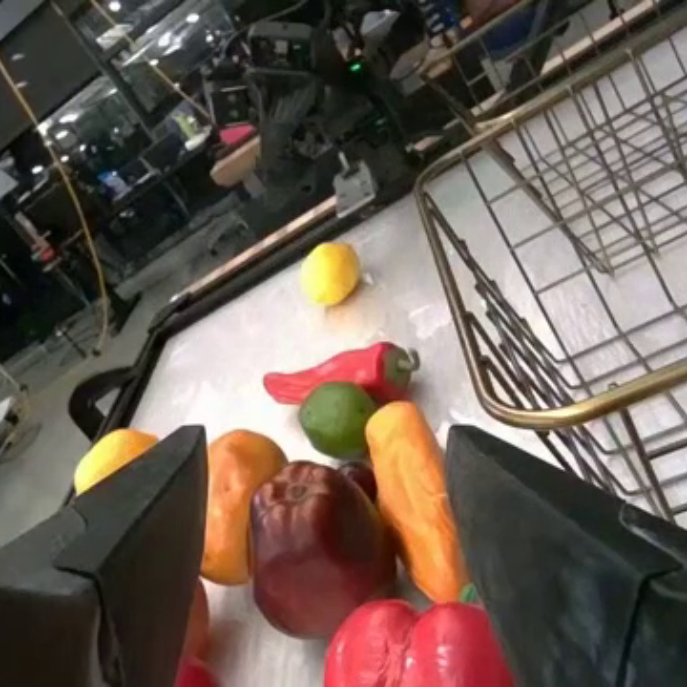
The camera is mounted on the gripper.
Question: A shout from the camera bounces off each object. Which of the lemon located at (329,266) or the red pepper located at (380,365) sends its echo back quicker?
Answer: the red pepper

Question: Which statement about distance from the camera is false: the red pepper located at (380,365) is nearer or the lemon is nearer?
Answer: the lemon is nearer

